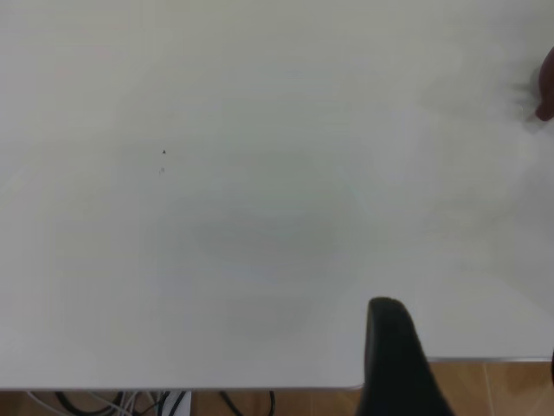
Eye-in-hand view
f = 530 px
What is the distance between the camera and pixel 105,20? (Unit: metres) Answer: Depth: 0.640 metres.
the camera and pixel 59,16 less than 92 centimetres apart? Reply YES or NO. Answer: YES
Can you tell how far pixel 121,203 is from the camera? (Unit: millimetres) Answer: 537 millimetres from the camera.
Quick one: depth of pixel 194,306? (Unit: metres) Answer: The depth is 0.490 metres.
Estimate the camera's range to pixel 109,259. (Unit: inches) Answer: Maybe 20.1 inches.
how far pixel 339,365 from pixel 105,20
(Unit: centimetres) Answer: approx 48.1 centimetres
